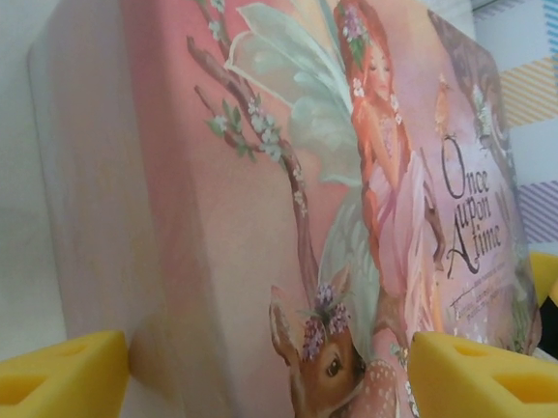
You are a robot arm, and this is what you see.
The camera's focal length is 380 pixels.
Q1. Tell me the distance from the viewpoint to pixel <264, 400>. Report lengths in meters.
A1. I'd say 0.072 m.

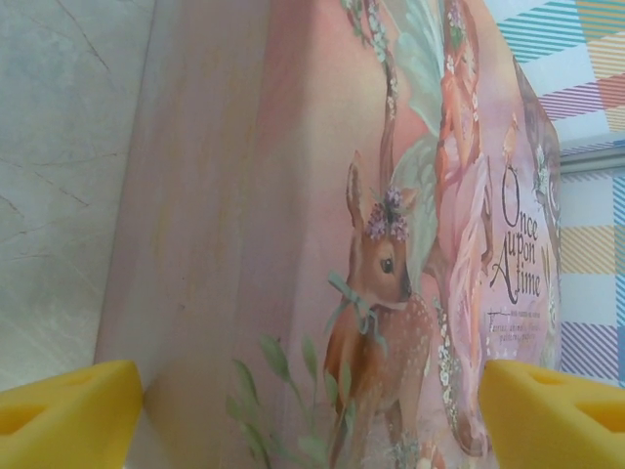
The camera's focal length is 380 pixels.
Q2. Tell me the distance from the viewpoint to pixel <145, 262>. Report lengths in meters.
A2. I'd say 0.104 m.

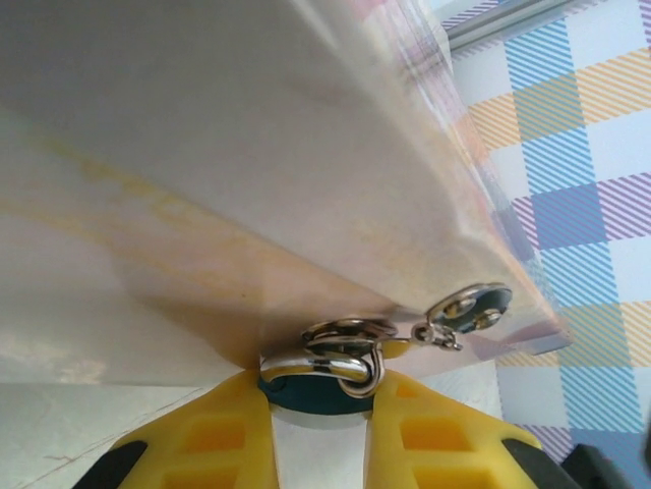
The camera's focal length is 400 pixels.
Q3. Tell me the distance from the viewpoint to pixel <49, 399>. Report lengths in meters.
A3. I'd say 0.115 m.

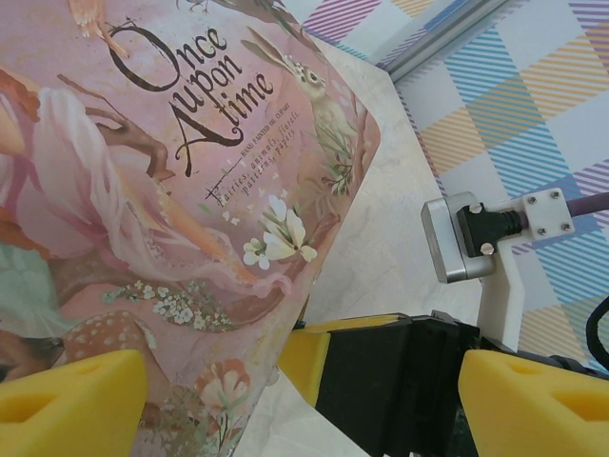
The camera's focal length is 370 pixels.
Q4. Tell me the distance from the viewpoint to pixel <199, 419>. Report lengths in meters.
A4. I'd say 0.120 m.

